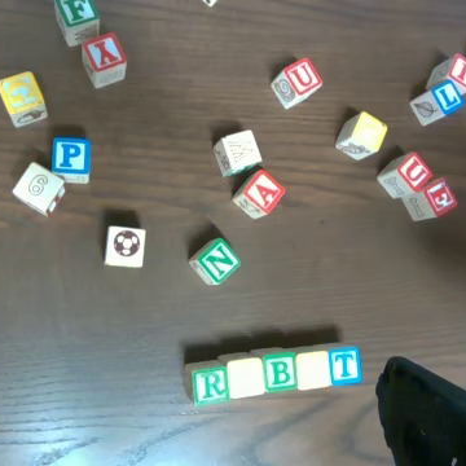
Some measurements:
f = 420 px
### How broad is the block near column 20, row 91?
It's about 2.9 centimetres across.

### I'm wondering how far the block near column 20, row 91 is from the red-lettered cube near column 259, row 196.
Best guess: 21.7 centimetres.

### Judging by the image, how wide do you think the red-lettered cube near column 259, row 196 is?
Around 3.4 centimetres, I'd say.

